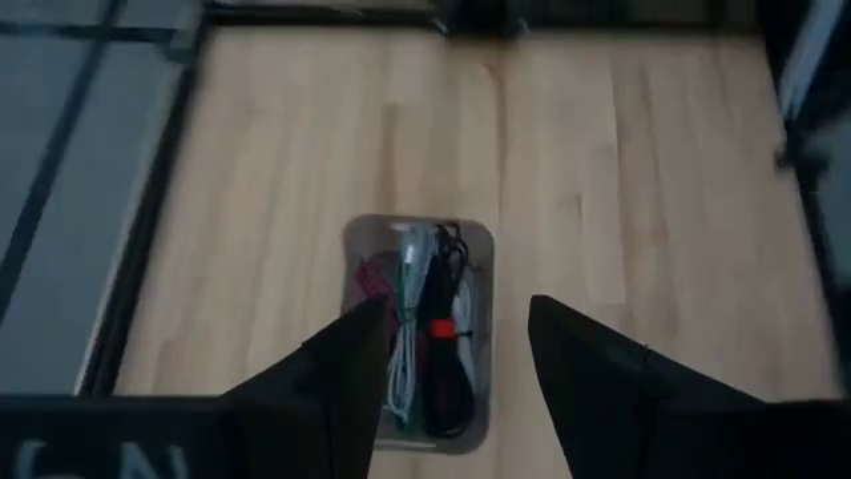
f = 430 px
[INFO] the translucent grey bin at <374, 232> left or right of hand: Left
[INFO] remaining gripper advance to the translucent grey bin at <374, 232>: 12.2in
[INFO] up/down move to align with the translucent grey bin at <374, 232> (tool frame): Down by 3.1in
